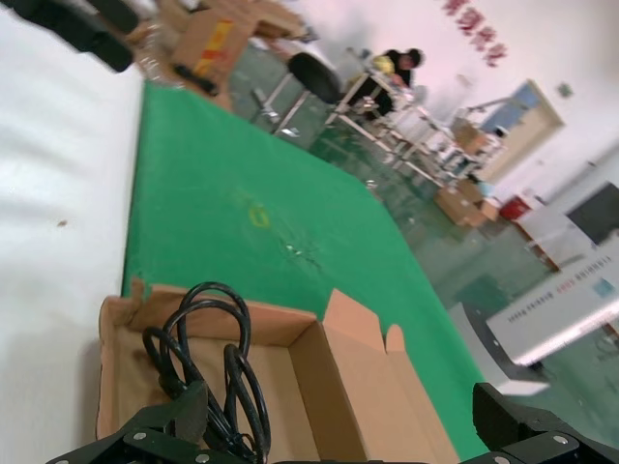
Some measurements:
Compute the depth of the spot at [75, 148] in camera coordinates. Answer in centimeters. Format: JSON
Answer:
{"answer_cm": 42.3}
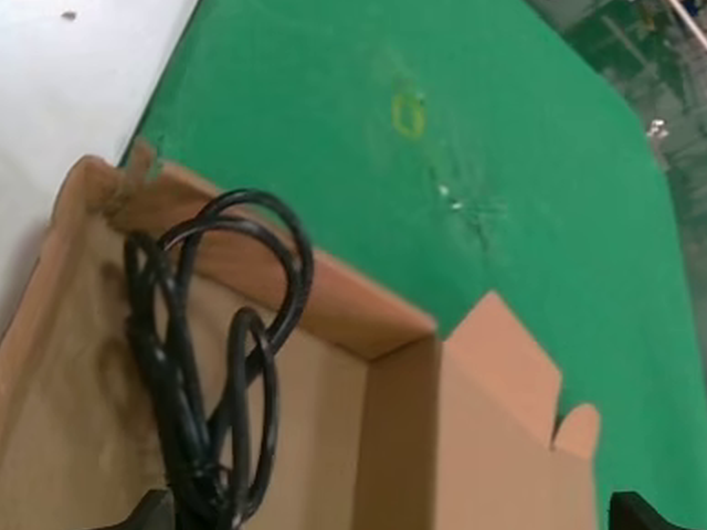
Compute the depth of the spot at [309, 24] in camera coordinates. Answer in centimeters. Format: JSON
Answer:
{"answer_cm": 49.9}
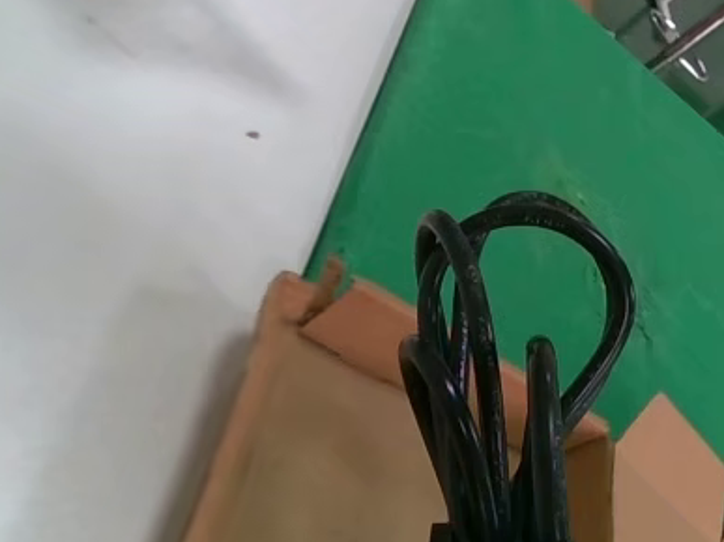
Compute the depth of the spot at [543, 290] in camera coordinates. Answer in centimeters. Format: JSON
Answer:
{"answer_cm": 49.9}
